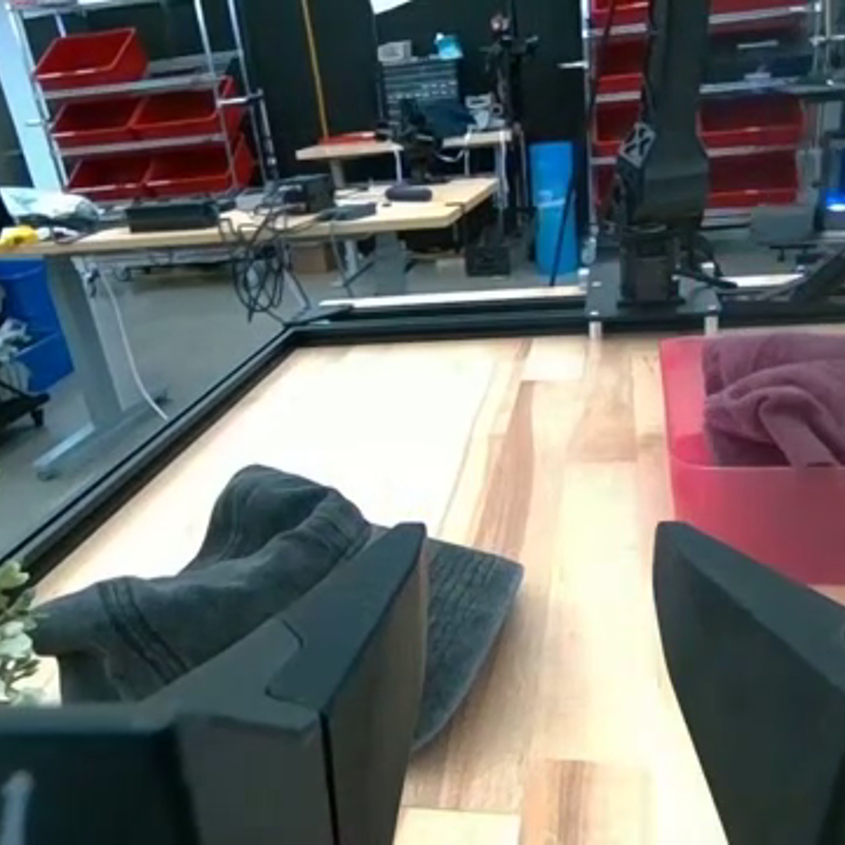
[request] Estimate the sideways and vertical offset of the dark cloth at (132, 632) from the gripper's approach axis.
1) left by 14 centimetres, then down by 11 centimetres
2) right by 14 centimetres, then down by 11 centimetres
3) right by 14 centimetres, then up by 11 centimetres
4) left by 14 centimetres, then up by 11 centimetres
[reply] 1
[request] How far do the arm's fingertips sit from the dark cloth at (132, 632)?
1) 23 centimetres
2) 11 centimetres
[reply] 1
